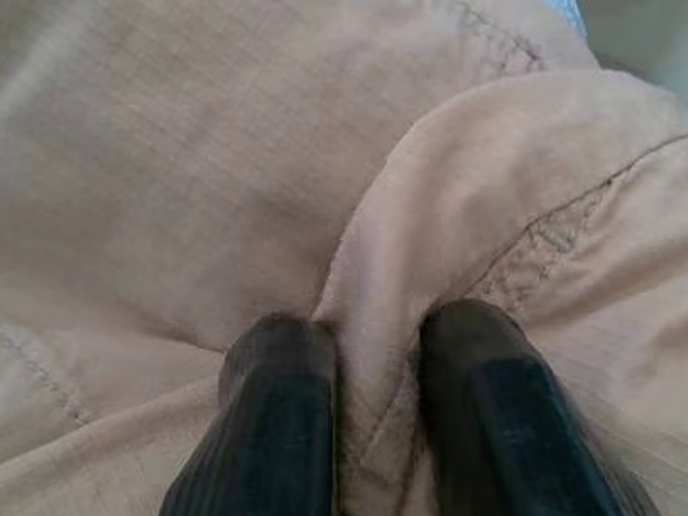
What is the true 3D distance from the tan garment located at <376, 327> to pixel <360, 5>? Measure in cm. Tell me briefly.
The distance of the tan garment located at <376, 327> from pixel <360, 5> is about 5.3 centimetres.
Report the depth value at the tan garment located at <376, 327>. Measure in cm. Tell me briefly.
The tan garment located at <376, 327> is at a depth of 8.8 centimetres.
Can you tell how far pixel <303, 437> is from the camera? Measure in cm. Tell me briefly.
Pixel <303, 437> appears at a camera distance of 6.5 centimetres.
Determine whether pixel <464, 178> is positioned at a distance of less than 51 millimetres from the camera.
Nope
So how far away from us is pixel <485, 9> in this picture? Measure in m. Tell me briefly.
The distance between the lens and pixel <485, 9> is 0.117 metres.
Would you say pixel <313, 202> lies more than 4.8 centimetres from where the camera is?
Yep
